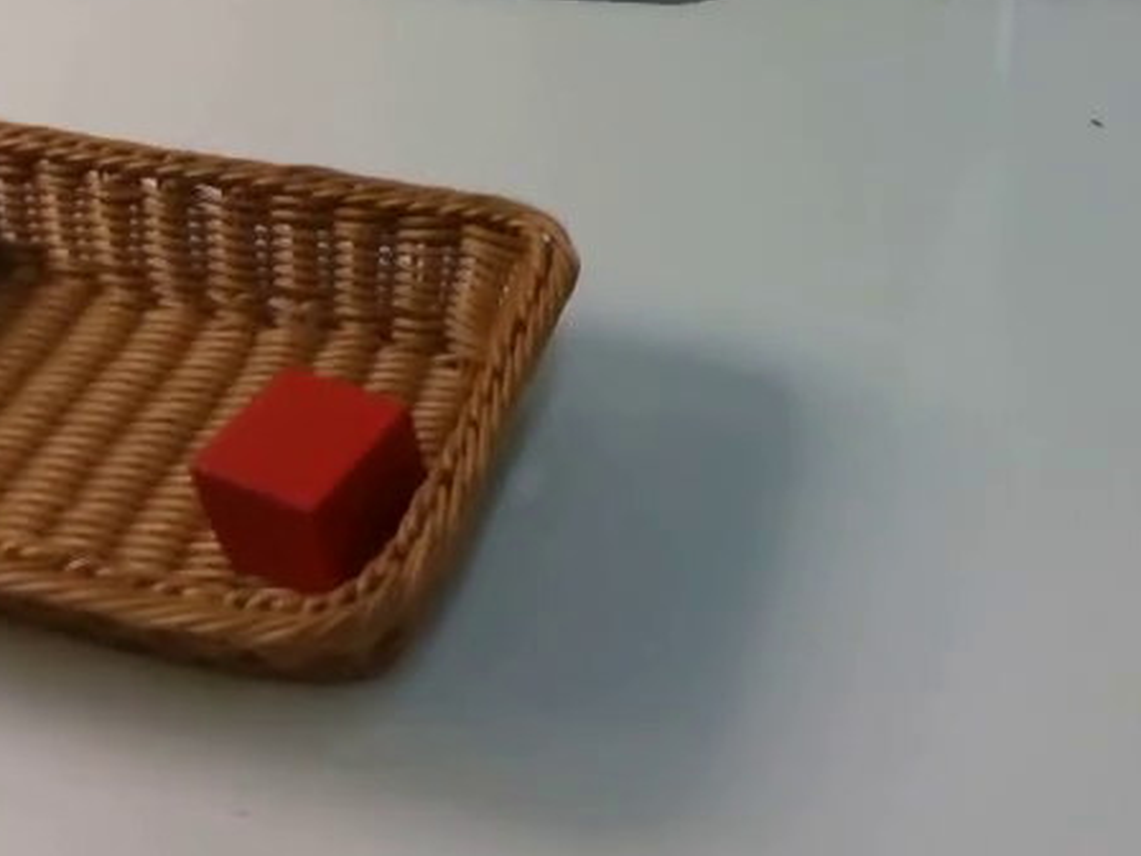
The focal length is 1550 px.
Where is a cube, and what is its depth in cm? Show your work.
Position in the image: (306, 475)
Endpoints: (228, 556), (397, 401)
Size in the image = sqrt((397 - 228)^2 + (556 - 401)^2) = 229 px
Actual size ≈ 7.4 cm
Distance from the camera = focal length * actual size / size in the image = 1550 * 7.4 / 229 = 50.1 cm
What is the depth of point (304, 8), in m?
0.800
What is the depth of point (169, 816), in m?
0.464
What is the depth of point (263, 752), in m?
0.479
